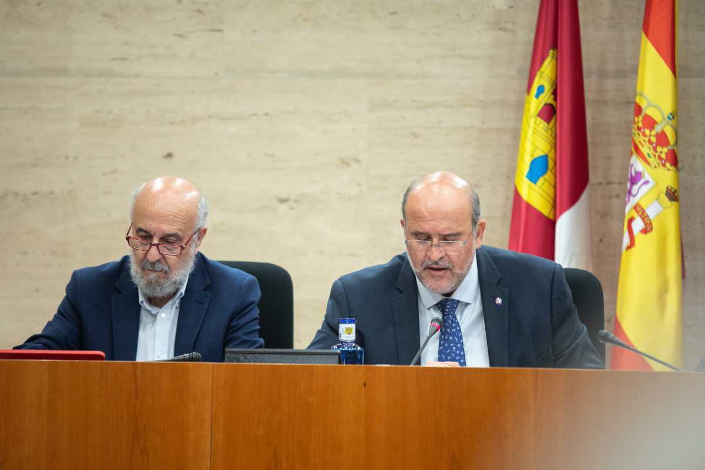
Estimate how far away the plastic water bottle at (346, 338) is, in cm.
471.1
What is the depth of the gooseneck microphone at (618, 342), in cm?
409.8
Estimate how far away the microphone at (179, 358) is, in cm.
386.3
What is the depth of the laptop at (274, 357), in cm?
386.5
